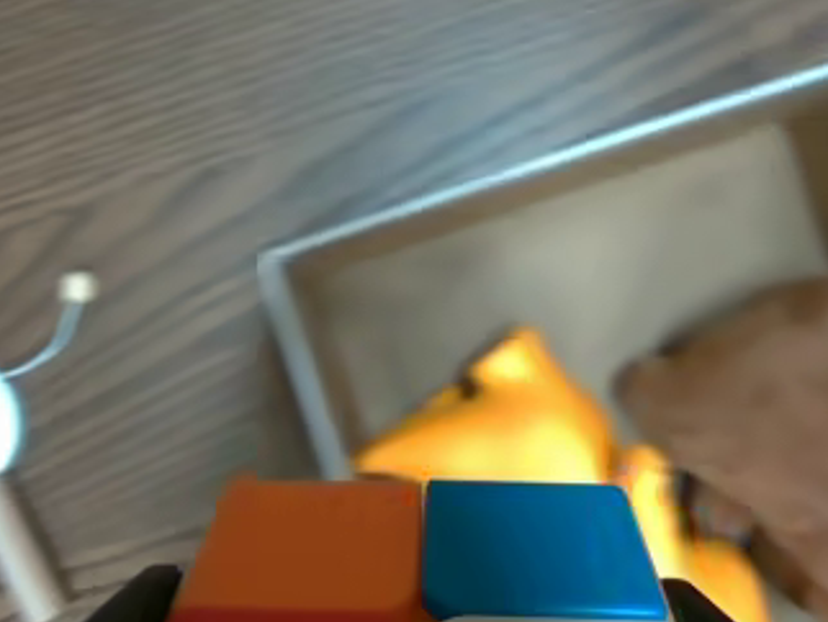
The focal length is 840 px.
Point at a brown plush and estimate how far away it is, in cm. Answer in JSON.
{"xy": [808, 409], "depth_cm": 22.8}
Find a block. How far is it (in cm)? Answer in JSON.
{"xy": [533, 546], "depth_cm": 8.6}
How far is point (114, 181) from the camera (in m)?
0.304
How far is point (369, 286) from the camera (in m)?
0.305
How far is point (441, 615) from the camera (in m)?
0.079
